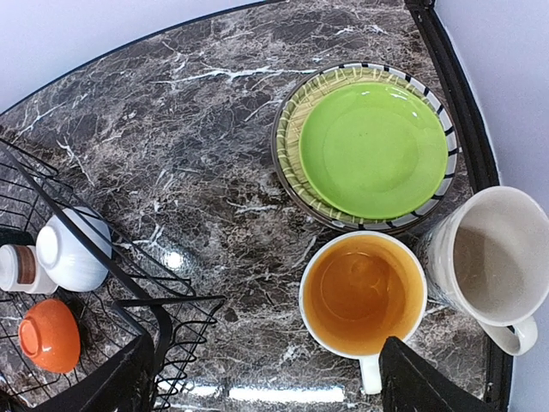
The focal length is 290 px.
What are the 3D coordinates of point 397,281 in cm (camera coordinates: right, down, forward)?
(12.1, 6.9, 24.8)

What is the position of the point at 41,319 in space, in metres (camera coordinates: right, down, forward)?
(-0.308, 0.155, 0.300)

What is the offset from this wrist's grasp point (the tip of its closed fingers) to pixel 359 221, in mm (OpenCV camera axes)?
(85, -39, 168)

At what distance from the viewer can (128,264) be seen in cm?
35.9

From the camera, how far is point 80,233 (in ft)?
0.67

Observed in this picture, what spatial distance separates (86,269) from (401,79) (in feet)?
1.40

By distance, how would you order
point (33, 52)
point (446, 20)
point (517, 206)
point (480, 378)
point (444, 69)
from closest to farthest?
point (517, 206), point (480, 378), point (444, 69), point (446, 20), point (33, 52)

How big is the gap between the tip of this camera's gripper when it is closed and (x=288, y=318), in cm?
21.9

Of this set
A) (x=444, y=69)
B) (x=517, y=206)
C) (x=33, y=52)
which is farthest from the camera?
(x=33, y=52)

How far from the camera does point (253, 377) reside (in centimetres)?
29.4

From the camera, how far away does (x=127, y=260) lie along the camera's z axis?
361 mm

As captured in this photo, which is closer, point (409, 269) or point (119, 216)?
point (409, 269)

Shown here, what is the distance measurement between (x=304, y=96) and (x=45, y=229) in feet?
1.15

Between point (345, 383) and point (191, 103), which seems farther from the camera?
point (191, 103)

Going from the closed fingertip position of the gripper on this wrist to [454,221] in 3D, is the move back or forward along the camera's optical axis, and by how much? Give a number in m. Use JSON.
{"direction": "forward", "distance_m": 0.067}

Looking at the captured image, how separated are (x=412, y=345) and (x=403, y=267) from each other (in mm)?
125

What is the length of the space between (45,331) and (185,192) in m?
0.28

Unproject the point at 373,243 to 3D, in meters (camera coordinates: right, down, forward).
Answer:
(0.079, 0.027, 0.208)

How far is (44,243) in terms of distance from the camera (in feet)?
0.96

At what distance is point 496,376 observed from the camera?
0.742 ft

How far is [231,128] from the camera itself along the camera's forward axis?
1.197 ft

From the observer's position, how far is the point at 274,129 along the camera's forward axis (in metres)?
0.32

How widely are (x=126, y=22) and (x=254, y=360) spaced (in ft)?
1.93

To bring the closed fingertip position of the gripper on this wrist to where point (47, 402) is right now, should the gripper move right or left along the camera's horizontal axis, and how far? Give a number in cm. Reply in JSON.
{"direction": "left", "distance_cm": 5.4}

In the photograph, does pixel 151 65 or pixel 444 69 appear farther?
pixel 151 65

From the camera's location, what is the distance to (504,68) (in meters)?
0.25

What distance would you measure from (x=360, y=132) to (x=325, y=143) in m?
0.04
